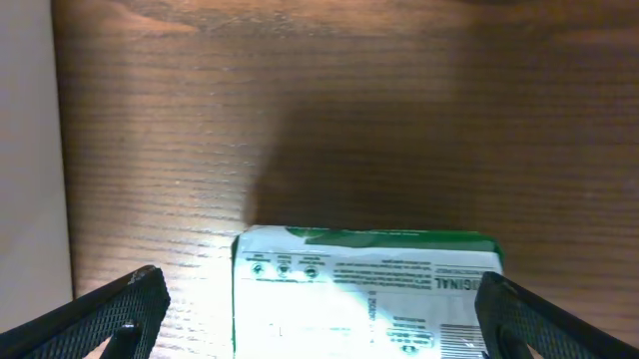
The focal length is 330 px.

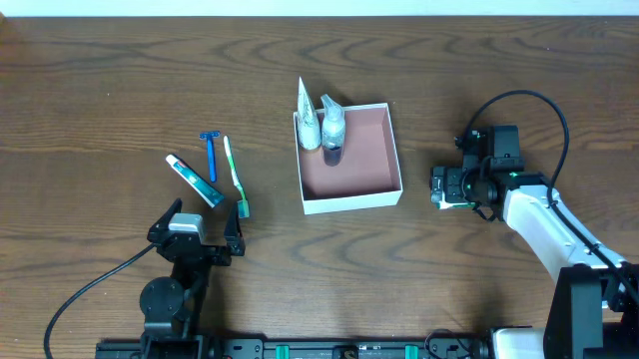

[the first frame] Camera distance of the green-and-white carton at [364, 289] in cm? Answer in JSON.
{"result_cm": 10.3}

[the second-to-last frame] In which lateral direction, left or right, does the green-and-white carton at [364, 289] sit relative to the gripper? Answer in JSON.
{"result": "right"}

